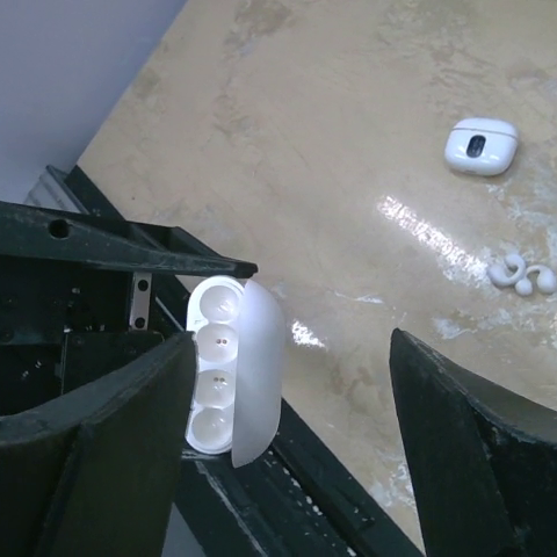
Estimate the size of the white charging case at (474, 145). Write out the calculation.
Actual size ≈ 5.1 cm
Endpoints: (448, 141), (515, 151)
Apparent size = √((515 - 448)² + (151 - 141)²) = 68 px
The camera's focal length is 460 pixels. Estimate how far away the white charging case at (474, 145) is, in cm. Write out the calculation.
Distance = focal length · actual size / apparent size = 460 · 5.1 / 68 = 34.5 cm
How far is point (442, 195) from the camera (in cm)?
38.7
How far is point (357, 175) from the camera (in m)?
0.43
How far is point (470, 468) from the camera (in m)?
0.08
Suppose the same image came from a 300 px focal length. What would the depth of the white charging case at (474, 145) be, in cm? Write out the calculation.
Distance = focal length · actual size / apparent size = 300 · 5.1 / 68 = 22.5 cm
